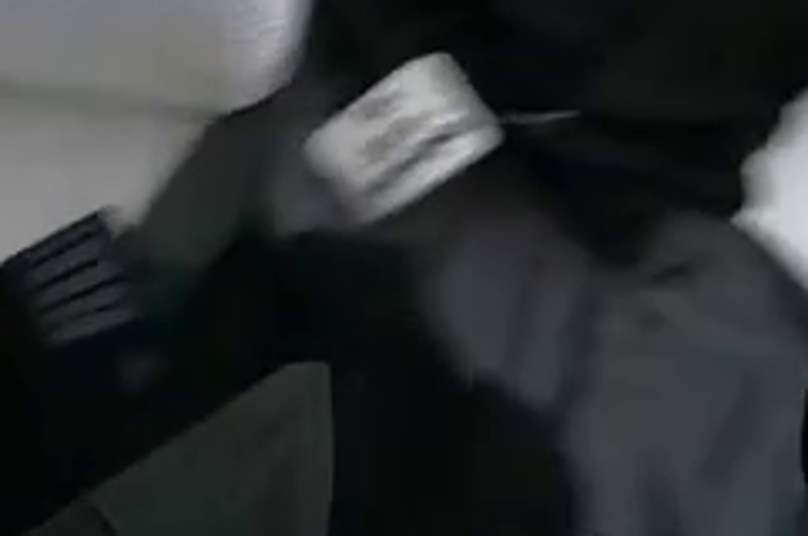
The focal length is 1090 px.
Is the width of the white paper tag @ column 400, row 142 above 0.07 m? -> no
Could you tell me how long the white paper tag @ column 400, row 142 is in the real world? (in m) -> 0.057
I'd like the distance from the camera to the grey garment. (in m) -> 0.356
